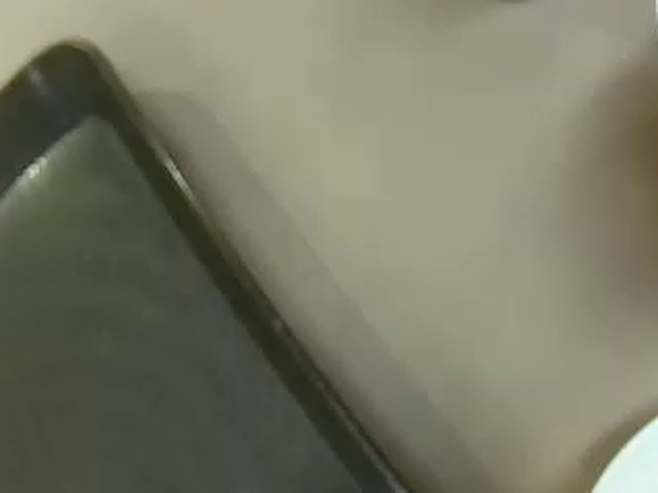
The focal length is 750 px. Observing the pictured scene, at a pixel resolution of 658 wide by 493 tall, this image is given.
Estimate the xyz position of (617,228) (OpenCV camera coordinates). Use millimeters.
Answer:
(93, -5, 229)

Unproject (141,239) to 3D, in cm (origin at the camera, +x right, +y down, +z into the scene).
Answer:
(-6.4, -0.2, 25.1)

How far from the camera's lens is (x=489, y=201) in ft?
0.781

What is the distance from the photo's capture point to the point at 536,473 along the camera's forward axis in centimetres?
22.1

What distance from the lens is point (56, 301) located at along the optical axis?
255 millimetres

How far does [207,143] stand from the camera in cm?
26.1

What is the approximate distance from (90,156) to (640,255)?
0.633 ft

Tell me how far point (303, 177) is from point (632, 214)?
0.361 ft

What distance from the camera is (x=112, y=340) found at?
247 millimetres

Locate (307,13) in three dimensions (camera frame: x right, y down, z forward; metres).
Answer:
(-0.009, -0.084, 0.265)

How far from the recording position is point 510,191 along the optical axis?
23.8cm

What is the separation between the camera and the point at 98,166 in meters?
0.260

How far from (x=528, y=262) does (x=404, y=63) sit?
0.082 m

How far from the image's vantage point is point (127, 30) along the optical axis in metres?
0.279

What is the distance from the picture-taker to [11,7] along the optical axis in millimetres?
291

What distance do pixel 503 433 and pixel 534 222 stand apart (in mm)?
68

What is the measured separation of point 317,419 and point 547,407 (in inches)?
2.81

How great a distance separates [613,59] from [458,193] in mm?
75
